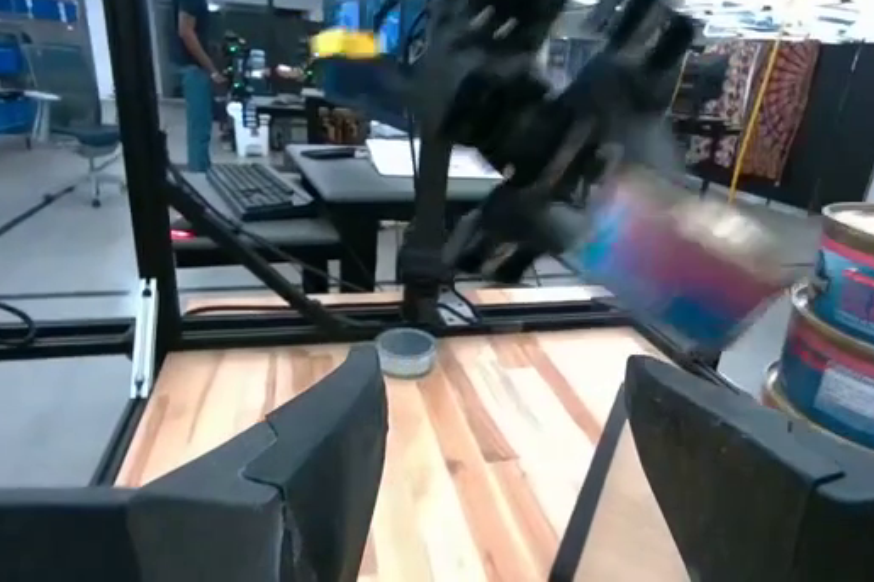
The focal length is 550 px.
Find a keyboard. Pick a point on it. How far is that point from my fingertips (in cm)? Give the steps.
Where the fingertips would meet: pixel (515, 372), depth ≈ 10.9 cm
Keyboard: pixel (263, 199), depth ≈ 115.2 cm
Ahead = object depth - fingertip depth = 115.2 - 10.9 = 104.3 cm
Right of the fingertips ≈ -42.8 cm
Down from the fingertips ≈ -18.6 cm
Straight-line distance = √(ahead² + right² + down²) = √(104.3² + (-42.8)² + (-18.6)²) = 114.3 cm
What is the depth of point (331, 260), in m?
1.10
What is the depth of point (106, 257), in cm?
326.6
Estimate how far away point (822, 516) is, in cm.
5.6
